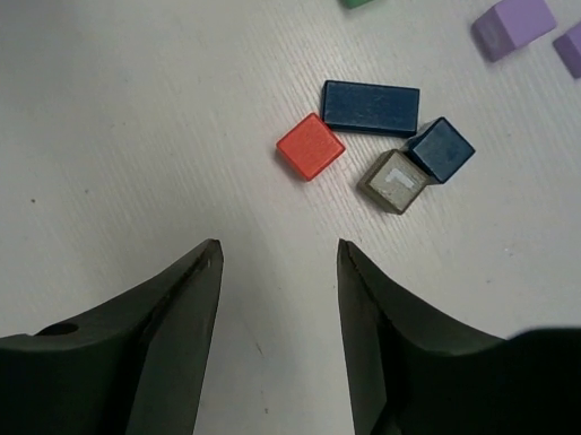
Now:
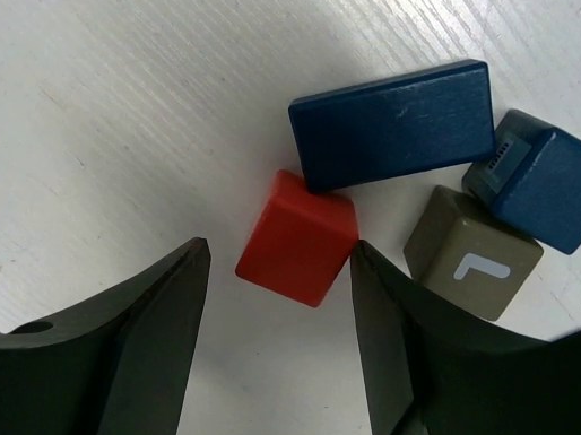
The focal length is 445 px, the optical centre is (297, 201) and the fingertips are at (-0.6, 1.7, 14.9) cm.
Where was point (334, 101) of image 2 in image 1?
[347, 84]
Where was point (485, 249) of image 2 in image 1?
[403, 169]
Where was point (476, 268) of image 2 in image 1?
[397, 178]
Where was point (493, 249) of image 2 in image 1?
[407, 170]
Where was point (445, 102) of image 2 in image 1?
[397, 100]
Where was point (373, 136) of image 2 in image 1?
[361, 106]
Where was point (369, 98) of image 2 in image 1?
[363, 88]
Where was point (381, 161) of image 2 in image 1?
[361, 120]
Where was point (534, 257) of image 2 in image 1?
[426, 179]
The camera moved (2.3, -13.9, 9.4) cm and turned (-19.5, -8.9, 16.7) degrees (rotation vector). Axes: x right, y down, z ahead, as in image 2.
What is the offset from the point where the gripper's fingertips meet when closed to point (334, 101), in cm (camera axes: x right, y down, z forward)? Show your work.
In image 1: (347, 84)
Lens distortion: small
Corrected for the turn = (347, 84) rotated by (19.5, 8.9, -16.7) degrees = (365, -130)
Shift in y = -130 − 101 = -231 px
Pixels from centre = -130 − 201 = -331 px
Depth = (focal length × move down − pixels from centre × move ahead) ÷ shift = (445 × (-13.9) − (-331) × 9.4) ÷ (-231) = (-6185.5 − (-3111.4)) ÷ (-231) = -3074.1 ÷ (-231) = 13.3 cm
Right of the camera = (x − centre x) × depth ÷ focal length = (334 − 297) × 13.3 ÷ 445 = 1.1 cm
Down from the camera = (y − centre y) × depth ÷ focal length = (101 − 201) × 13.3 ÷ 445 = -3.0 cm
From the fingertips = (right, down, depth) − fingertips = (1.1, -3.0, 13.3) − (-0.6, 1.7, 14.9) = (1.7, -4.7, -1.6) cm
Would closing now pinch that exact spot? no
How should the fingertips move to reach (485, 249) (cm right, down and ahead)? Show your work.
In image 1: (403, 169)
Lens distortion: small
Corrected for the turn = (403, 169) rotated by (19.5, 8.9, -16.7) degrees = (454, -44)
Shift in y = -44 − 249 = -293 px
Pixels from centre = -44 − 201 = -245 px
Depth = (focal length × move down − pixels from centre × move ahead) ÷ shift = (445 × (-13.9) − (-245) × 9.4) ÷ (-293) = (-6185.5 − (-2303)) ÷ (-293) = -3882.5 ÷ (-293) = 13.3 cm
Right of the camera = (x − centre x) × depth ÷ focal length = (485 − 297) × 13.3 ÷ 445 = 5.6 cm
Down from the camera = (y − centre y) × depth ÷ focal length = (249 − 201) × 13.3 ÷ 445 = 1.4 cm
From the fingertips = (right, down, depth) − fingertips = (5.6, 1.4, 13.3) − (-0.6, 1.7, 14.9) = (6.2, -0.3, -1.6) cm
Would closing now pinch that exact spot? no
